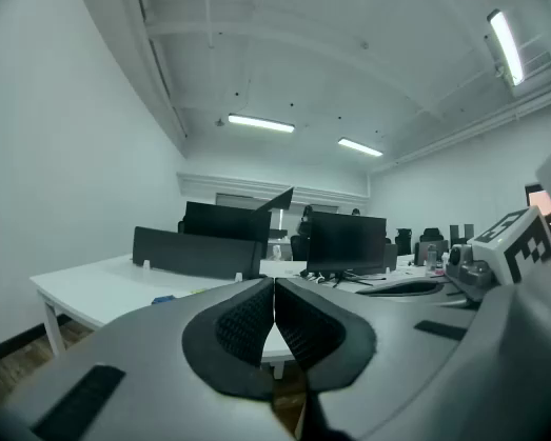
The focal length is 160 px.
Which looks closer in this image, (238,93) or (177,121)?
(238,93)

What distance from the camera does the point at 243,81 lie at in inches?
86.19

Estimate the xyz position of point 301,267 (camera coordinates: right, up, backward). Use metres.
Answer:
(0.238, -0.434, -1.428)

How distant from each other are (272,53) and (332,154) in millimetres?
3156

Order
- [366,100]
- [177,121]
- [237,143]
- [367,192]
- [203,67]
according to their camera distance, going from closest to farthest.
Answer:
[203,67] < [366,100] < [177,121] < [237,143] < [367,192]

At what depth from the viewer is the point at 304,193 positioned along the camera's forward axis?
3.973 meters

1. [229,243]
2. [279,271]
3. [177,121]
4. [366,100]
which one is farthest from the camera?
[177,121]

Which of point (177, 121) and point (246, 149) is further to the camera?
point (246, 149)

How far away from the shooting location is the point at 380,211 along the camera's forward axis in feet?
12.690

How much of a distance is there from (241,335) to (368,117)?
4.042m

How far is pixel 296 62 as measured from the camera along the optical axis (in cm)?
177.3

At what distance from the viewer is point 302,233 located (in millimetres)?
2011

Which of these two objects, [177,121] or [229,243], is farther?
[177,121]

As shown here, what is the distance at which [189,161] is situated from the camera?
3606 mm

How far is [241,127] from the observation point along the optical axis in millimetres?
3484

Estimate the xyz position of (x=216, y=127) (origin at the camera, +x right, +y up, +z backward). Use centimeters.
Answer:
(-152.0, 234.2, -348.4)

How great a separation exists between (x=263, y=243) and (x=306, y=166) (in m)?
3.449

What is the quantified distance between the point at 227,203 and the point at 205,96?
102.40 inches

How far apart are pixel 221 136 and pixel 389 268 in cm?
445.5

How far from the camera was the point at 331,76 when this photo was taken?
1.942m

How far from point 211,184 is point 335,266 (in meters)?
3.702

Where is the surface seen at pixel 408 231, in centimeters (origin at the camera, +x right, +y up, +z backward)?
(268.4, -28.6, -271.0)

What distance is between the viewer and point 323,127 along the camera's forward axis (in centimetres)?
327.7
